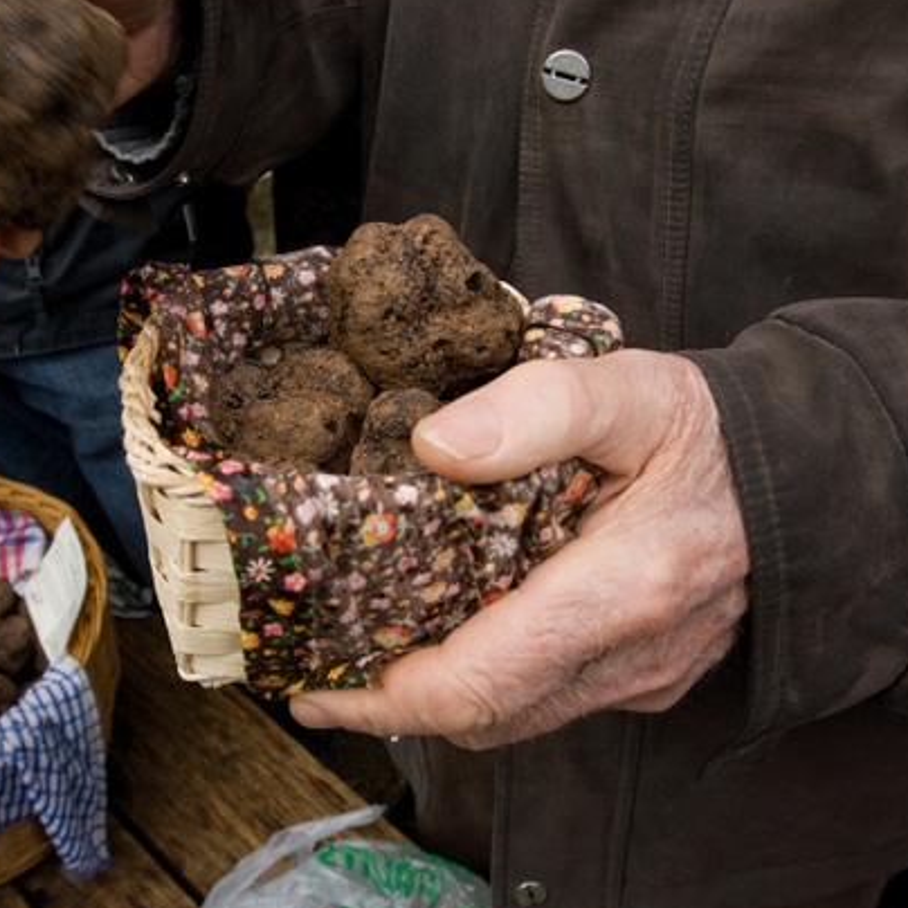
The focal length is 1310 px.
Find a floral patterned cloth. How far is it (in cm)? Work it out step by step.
Position in the image: (344, 524)
Endpoints: (133, 277), (475, 610)
Size in pixels = √((475 − 133)² + (610 − 277)²) = 477 px
Real size ≈ 16.0 cm
Depth = focal length × real size / size in pixels = 1310 × 16.0 / 477 = 43.9 cm
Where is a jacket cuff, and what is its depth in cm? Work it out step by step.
Position in the image: (816, 527)
Endpoints: (790, 324), (830, 711)
Size in pixels = √((830 − 790)² + (711 − 324)²) = 389 px
Real size ≈ 11.8 cm
Depth = focal length × real size / size in pixels = 1310 × 11.8 / 389 = 39.7 cm
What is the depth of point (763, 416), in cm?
39.3
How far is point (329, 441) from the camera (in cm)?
50.8
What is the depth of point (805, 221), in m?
0.477
